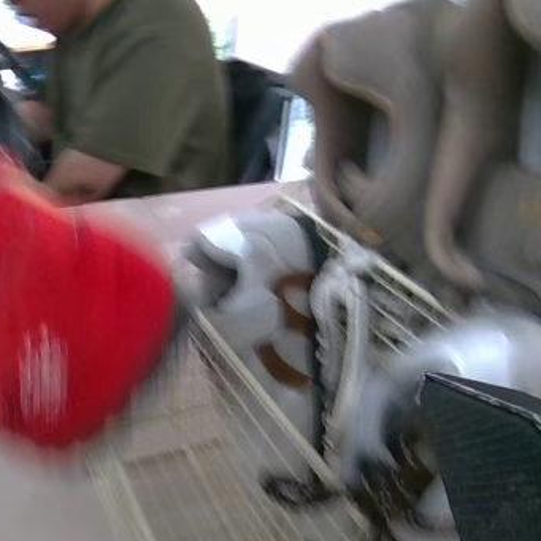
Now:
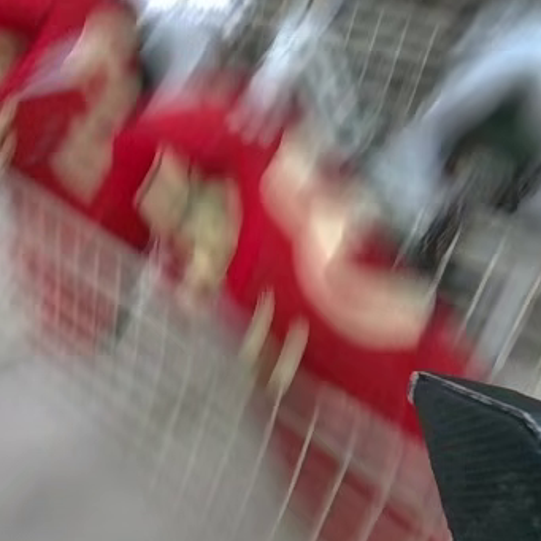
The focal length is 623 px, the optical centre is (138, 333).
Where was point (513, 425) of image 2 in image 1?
on the gripper
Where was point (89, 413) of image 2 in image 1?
[168, 537]
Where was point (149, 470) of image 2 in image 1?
out of view
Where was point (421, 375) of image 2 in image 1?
on the gripper
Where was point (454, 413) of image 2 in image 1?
on the gripper
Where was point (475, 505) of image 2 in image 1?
on the gripper
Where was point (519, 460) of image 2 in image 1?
on the gripper
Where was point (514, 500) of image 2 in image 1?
on the gripper
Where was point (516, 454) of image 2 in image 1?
on the gripper
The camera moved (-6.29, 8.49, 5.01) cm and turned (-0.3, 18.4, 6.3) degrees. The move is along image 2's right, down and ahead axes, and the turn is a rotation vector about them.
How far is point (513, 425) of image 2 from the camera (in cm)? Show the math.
In image 1: it moves with the camera, so can't triangulate
Depth by eye ≈ 7.4 cm
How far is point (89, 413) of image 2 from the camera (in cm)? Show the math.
In image 1: (168, 537)
Lens distortion: small
Corrected for the turn = (168, 537) rotated by (0.3, -18.4, -6.3) degrees = (-13, 546)
Shift in y = 546 − 413 = 133 px
Pixels from centre = 546 − 333 = 213 px
Depth = (focal length × move down − pixels from centre × move ahead) ÷ shift = (623 × 8.49 − 213 × 5.01) ÷ 133 = (5289.27 − 1067.13) ÷ 133 = 4222.14 ÷ 133 = 31.7 cm
